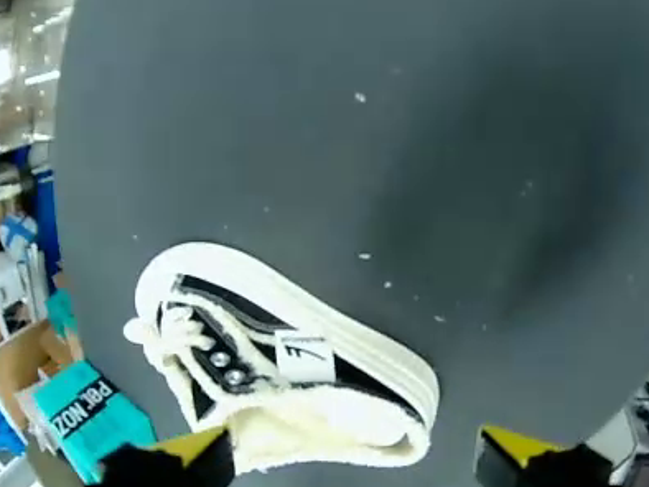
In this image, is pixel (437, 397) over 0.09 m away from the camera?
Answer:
yes
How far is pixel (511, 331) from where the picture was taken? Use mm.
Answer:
185 mm
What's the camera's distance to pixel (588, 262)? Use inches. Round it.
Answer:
6 in
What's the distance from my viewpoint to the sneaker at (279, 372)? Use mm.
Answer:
184 mm
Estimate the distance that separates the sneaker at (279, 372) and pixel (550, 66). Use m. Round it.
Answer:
0.23 m
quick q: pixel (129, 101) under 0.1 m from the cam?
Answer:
no
